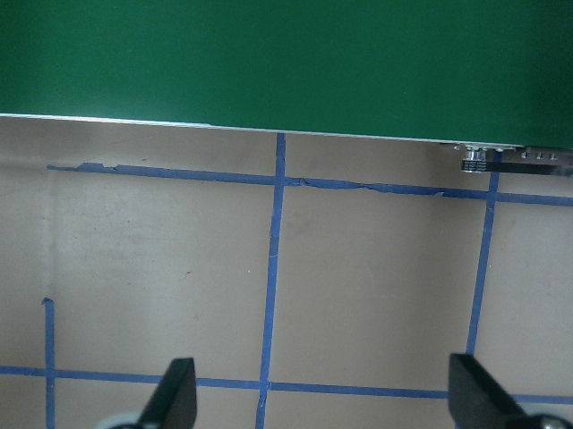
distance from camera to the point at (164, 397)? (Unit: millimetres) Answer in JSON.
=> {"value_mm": 118}
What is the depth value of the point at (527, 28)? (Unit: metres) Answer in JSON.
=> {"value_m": 0.372}
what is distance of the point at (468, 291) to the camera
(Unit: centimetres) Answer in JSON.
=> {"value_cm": 48.0}
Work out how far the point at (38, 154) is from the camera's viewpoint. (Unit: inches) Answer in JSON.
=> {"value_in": 17.5}
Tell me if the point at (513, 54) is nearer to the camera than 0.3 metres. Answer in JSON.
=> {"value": false}
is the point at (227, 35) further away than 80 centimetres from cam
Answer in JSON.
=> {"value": false}
